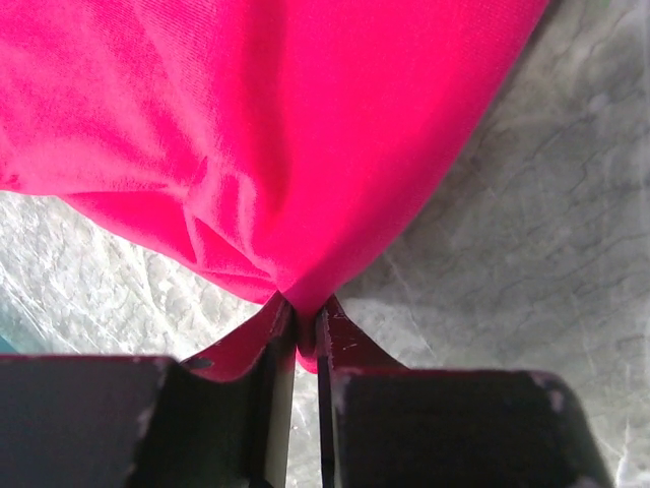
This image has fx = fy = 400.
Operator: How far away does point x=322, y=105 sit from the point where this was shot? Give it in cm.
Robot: Around 11.4cm
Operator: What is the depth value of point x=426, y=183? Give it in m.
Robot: Around 0.115m
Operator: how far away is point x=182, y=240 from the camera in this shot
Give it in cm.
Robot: Around 15.6cm
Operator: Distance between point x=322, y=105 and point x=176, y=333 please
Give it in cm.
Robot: Around 15.0cm
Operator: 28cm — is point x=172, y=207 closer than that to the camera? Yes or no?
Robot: Yes
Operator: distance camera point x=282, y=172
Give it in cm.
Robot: Around 12.6cm
